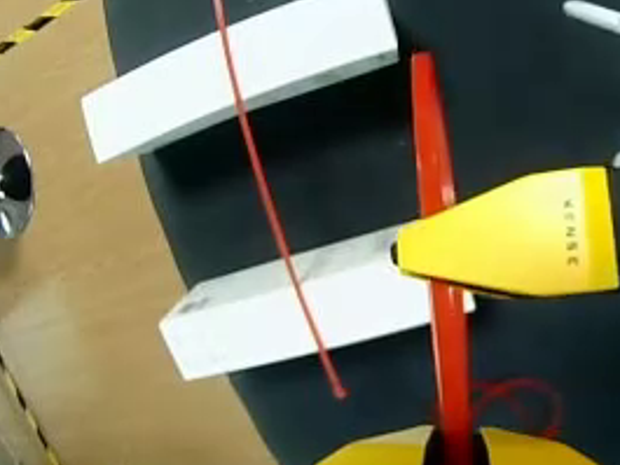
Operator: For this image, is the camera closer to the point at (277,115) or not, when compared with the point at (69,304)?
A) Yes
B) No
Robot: A) Yes
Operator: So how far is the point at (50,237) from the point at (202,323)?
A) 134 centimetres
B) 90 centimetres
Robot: A) 134 centimetres
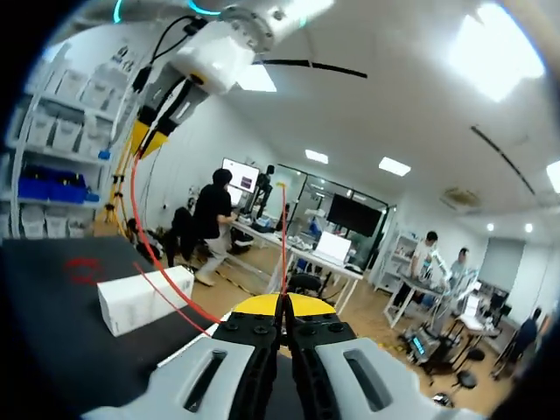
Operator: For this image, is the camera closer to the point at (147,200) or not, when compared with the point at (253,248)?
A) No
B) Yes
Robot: B) Yes
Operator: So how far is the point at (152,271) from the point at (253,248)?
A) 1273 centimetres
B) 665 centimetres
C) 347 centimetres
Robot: C) 347 centimetres
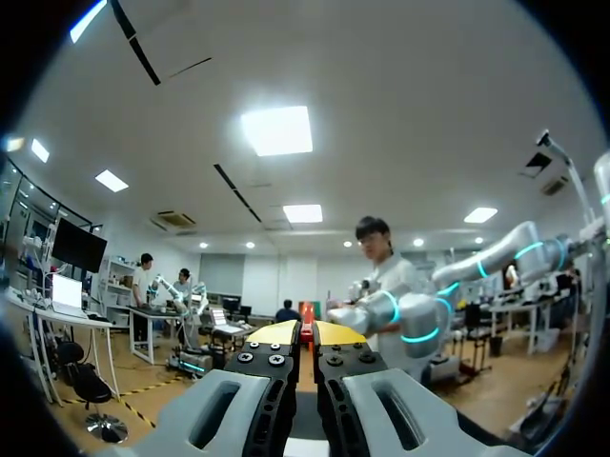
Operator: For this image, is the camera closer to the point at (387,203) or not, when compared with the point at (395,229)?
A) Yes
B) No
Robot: A) Yes
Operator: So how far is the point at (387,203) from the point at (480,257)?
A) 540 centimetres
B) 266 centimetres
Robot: B) 266 centimetres
